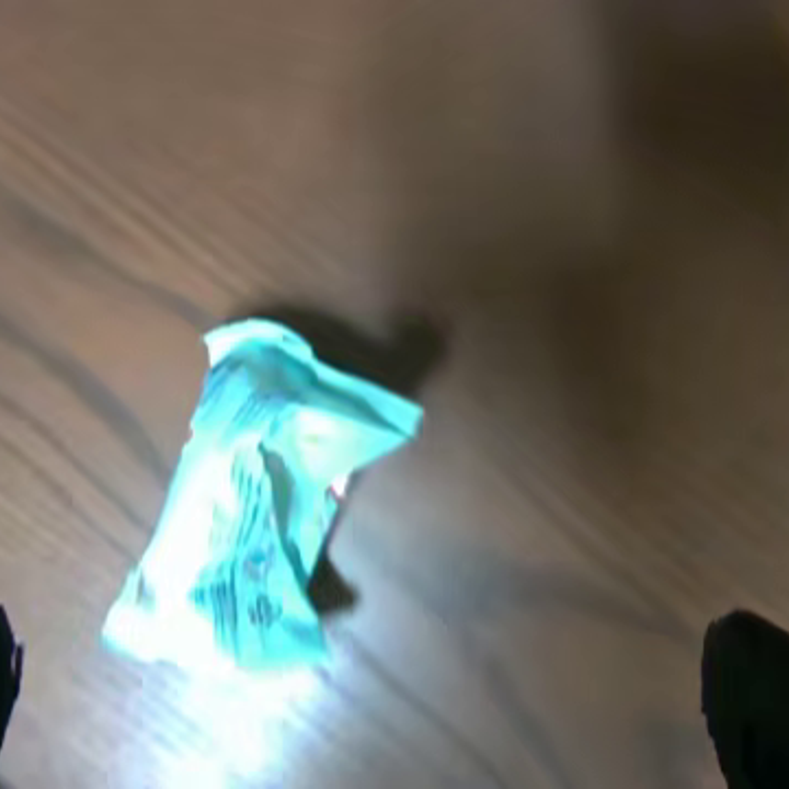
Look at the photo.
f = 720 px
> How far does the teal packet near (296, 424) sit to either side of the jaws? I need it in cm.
The off-center distance of the teal packet near (296, 424) from the gripper centerline is 1.7 cm left.
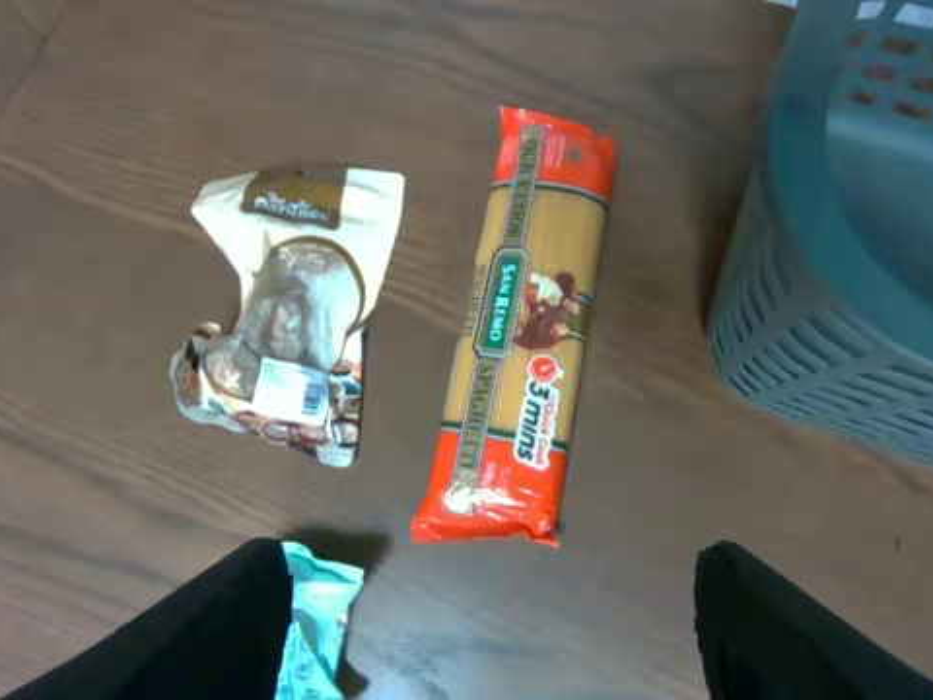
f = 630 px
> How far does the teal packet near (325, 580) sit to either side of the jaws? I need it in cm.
The off-center distance of the teal packet near (325, 580) from the gripper centerline is 10.2 cm left.
